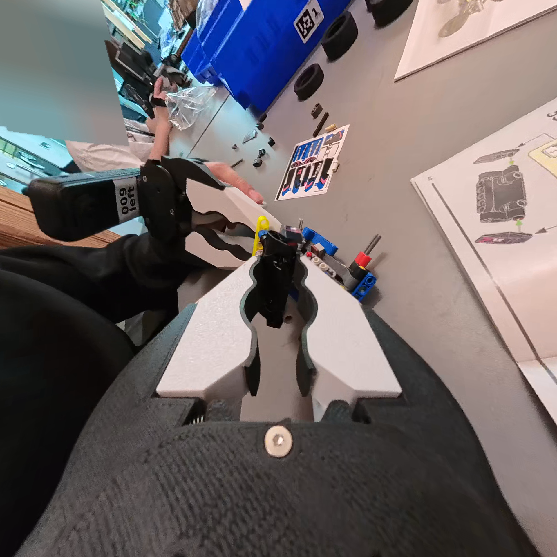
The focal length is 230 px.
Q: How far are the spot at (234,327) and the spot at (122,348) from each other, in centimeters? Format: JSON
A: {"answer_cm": 31.7}
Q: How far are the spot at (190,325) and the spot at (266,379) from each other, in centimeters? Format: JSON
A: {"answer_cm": 14.6}
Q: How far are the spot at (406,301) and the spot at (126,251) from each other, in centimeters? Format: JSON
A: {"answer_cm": 39.7}
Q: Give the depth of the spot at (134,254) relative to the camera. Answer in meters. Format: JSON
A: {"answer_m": 0.367}
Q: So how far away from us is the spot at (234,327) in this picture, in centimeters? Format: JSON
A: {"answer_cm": 8.2}
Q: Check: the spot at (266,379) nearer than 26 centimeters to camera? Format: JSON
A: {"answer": true}
